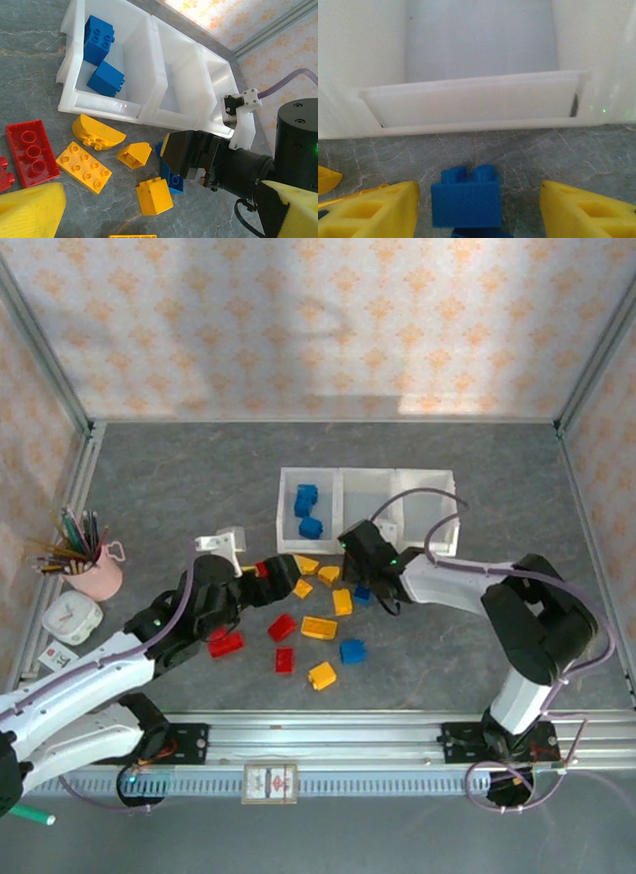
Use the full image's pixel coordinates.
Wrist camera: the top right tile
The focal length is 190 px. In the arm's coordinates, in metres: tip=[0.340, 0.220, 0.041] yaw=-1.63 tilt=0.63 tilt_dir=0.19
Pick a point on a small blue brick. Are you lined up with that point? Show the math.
Small blue brick: at (465, 196)
Spot straight below the gripper: (479, 190)
Error right in the picture ≈ -0.006 m
Error up in the picture ≈ -0.001 m
Picture right, in the arm's axes = (cos(yaw), sin(yaw)) = (cos(-1.63), sin(-1.63)) = (-0.059, -0.998)
Picture up, in the arm's axes = (-sin(yaw), cos(yaw)) = (0.998, -0.059)
Move = error right × picture right + error up × picture up = -0.006 × (-0.059, -0.998) + (-0.001) × (0.998, -0.059) = (-0.001, 0.006) m
New position = tip + move = (0.340, 0.220) + (-0.001, 0.006) = (0.339, 0.226) m
Distance to move = √((-0.001)² + 0.006²) = 0.006 m
Lined up (within 0.02 m)? 0.006 < 0.02, so yes
